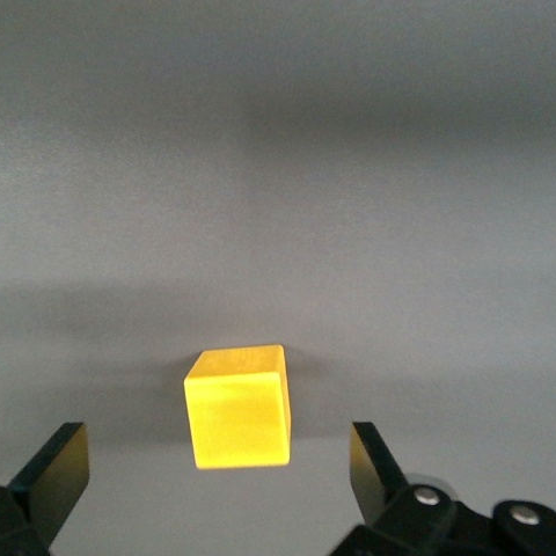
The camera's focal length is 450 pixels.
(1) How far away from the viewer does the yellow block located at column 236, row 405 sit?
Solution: approx. 218 millimetres
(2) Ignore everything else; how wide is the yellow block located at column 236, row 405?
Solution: approx. 50 millimetres
